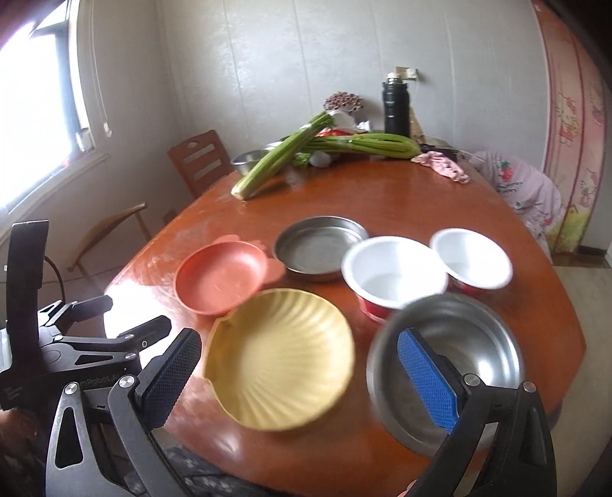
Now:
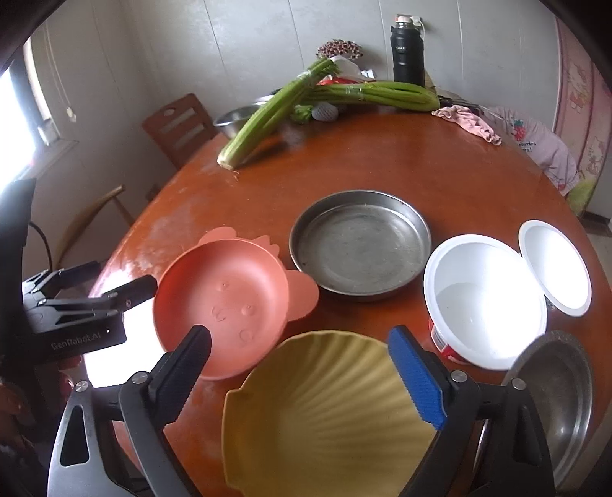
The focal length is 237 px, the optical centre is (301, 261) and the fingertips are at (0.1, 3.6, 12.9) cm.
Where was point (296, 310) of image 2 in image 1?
[268, 277]
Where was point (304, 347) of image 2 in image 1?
[271, 298]
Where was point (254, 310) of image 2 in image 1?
[244, 284]
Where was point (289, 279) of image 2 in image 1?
[268, 262]
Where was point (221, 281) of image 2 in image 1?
[225, 268]
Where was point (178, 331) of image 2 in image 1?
[191, 297]
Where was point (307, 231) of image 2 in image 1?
[288, 241]
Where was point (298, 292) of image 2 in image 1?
[271, 268]
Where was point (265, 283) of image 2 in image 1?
[254, 267]
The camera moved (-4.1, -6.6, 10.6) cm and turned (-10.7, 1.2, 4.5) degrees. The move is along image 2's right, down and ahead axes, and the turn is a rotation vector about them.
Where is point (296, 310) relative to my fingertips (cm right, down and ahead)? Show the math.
Same point in image 1: (268, 277)
Lens distortion: small
Without the rotation = (268, 277) rotated by (10.7, -1.2, -4.5) degrees = (262, 235)
Parallax in y = 235 - 310 = -75 px
Pixels from centre = 235 - 261 = -26 px
Depth = (focal length * move down - pixels from centre * move ahead) / parallax = (237 * (-6.6) - (-26) * 10.6) / (-75) = (-1564.2 - (-275.6)) / (-75) = -1288.6 / (-75) = 17.2 cm
Right of the camera = (x - centre x) * depth / focal length = (296 - 301) * 17.2 / 237 = -0.4 cm
Down from the camera = (y - centre y) * depth / focal length = (310 - 261) * 17.2 / 237 = 3.6 cm
From the fingertips = (right, down, depth) - fingertips = (-0.4, 3.6, 17.2) - (0.1, 3.6, 12.9) = (-0.5, 0.0, 4.3) cm
Is that point where the fingertips would close? no
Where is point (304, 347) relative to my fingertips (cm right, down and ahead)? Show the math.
Same point in image 1: (271, 298)
Lens distortion: small
Without the rotation = (271, 298) rotated by (10.7, -1.2, -4.5) degrees = (268, 256)
Parallax in y = 256 - 347 = -91 px
Pixels from centre = 256 - 261 = -5 px
Depth = (focal length * move down - pixels from centre * move ahead) / parallax = (237 * (-6.6) - (-5) * 10.6) / (-91) = (-1564.2 - (-53)) / (-91) = -1511.2 / (-91) = 16.6 cm
Right of the camera: about 0.2 cm
Down from the camera: about 6.3 cm
From the fingertips = (right, down, depth) - fingertips = (0.2, 6.3, 16.6) - (0.1, 3.6, 12.9) = (0.1, 2.7, 3.7) cm
Is that point where the fingertips would close? no
